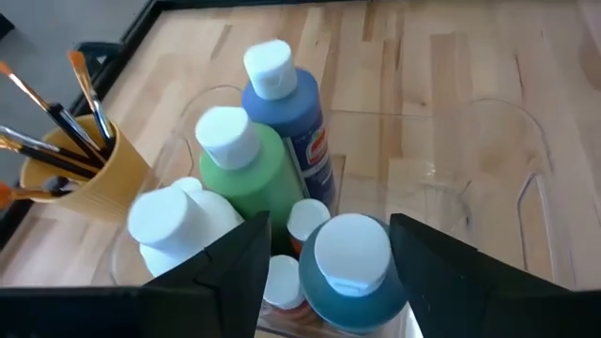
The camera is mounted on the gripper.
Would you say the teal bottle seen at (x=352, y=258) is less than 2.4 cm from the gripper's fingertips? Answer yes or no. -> Yes
